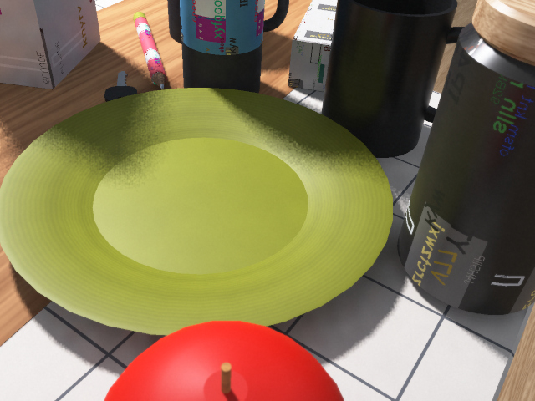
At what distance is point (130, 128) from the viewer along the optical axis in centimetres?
34.6

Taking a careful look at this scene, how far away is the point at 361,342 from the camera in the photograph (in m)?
0.240

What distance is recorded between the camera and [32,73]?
0.392 metres

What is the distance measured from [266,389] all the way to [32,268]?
0.486 ft

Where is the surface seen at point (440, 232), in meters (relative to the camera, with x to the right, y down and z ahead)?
(0.078, 0.014, 0.237)

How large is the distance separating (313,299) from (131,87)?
0.246 metres

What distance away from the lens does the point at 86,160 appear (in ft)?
1.042

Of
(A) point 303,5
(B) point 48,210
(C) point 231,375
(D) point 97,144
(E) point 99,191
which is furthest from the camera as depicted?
(A) point 303,5

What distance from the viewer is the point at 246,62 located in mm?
381

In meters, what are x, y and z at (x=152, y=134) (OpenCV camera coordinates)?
(-0.076, -0.044, 0.348)

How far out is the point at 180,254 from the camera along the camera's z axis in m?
0.269

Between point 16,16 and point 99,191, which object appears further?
point 16,16

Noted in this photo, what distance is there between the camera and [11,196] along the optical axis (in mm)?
278

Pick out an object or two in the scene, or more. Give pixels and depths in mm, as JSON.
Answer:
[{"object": "mug", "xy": [386, 69], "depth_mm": 315}, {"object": "marker", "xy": [150, 50], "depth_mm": 435}]

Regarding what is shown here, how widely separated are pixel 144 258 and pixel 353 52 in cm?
17.3

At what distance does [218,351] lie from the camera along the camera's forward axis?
0.485 ft

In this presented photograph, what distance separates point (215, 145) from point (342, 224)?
0.109 meters

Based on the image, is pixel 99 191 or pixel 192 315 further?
pixel 99 191
